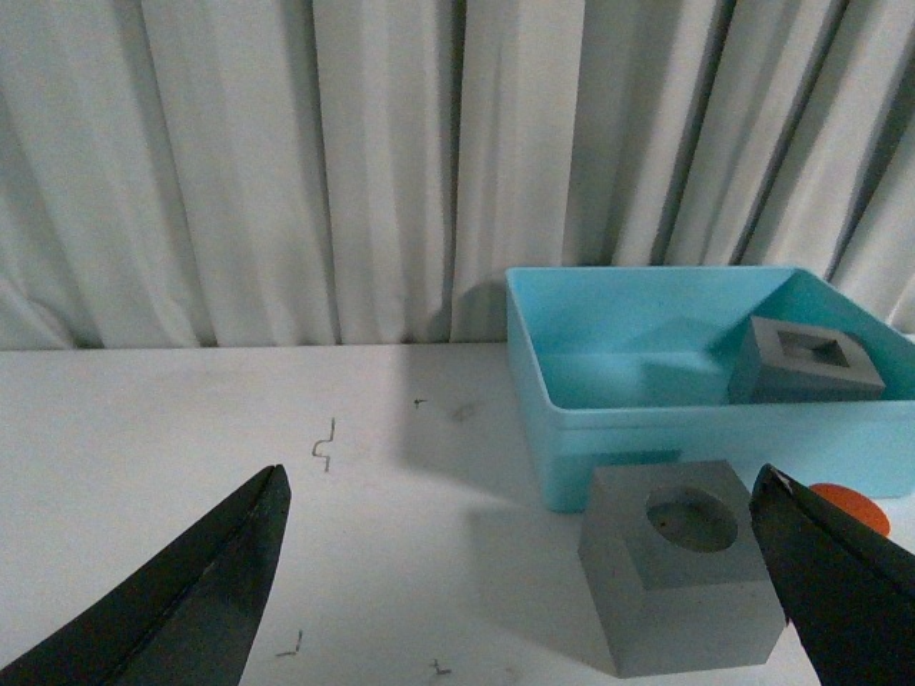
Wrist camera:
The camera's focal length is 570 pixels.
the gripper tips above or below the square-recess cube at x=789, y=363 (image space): below
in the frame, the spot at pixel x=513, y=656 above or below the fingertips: below
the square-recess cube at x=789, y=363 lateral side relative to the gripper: right
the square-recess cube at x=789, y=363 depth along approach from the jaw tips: 31.9 centimeters
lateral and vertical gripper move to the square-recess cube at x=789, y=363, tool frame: 26.4 centimeters right and 17.1 centimeters down
